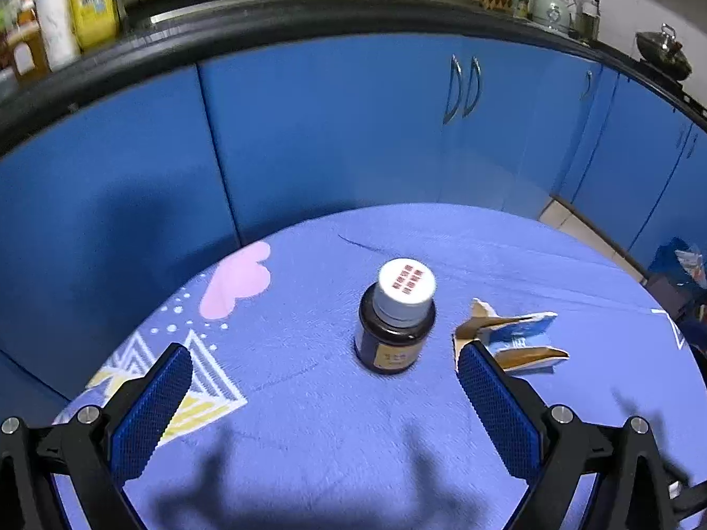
Prompt: To guide a person at the camera from the dark bottle at x=397, y=313 to the torn blue-and-tan wrapper, do I say go left or right?
Response: Right.

Prompt: Counting pixel columns from the left edge, does the torn blue-and-tan wrapper come before the middle column?
Response: No.

